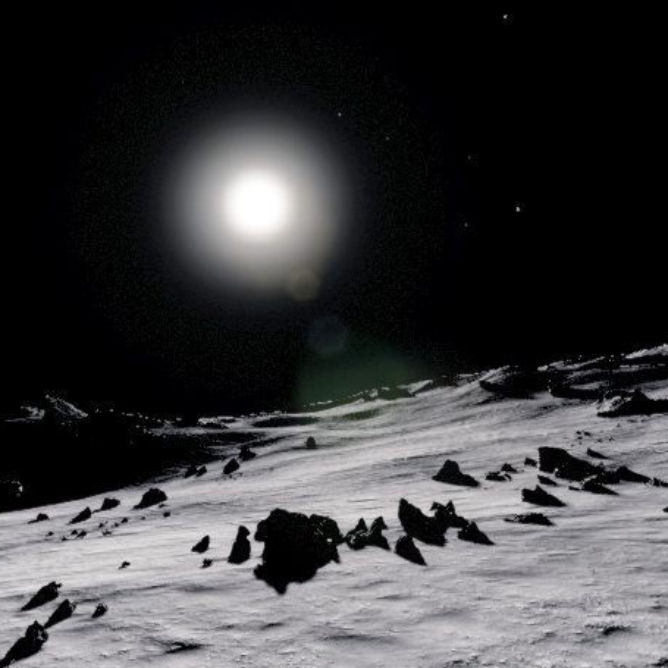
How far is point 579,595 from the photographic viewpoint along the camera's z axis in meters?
8.27

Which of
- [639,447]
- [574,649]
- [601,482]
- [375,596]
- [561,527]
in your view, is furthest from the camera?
[639,447]

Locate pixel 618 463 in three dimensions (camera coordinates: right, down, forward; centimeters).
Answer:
(1507, 689, 2617)

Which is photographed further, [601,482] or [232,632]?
[601,482]

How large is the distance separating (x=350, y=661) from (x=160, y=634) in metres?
3.05

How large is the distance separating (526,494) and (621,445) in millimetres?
16809

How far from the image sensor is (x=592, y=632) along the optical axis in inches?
266

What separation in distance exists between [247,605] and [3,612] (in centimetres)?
489

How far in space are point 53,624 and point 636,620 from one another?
9.08m

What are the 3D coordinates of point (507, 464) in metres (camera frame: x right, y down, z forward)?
(10.22, 7.80, 28.98)

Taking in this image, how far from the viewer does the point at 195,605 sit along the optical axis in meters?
8.57

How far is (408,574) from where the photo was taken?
394 inches

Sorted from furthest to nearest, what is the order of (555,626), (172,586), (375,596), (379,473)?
1. (379,473)
2. (172,586)
3. (375,596)
4. (555,626)

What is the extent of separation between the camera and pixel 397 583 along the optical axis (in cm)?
941

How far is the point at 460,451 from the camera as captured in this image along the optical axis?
137 ft

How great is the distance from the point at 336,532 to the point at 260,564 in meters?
4.02

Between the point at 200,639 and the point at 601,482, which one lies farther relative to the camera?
the point at 601,482

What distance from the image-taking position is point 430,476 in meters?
30.9

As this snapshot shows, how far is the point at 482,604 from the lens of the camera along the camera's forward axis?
8.04m

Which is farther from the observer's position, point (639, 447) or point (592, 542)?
point (639, 447)

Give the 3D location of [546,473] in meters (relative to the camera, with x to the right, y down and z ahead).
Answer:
(11.26, 7.46, 26.07)

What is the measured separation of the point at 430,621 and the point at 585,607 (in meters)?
2.46

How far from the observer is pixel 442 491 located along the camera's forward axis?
80.6 feet
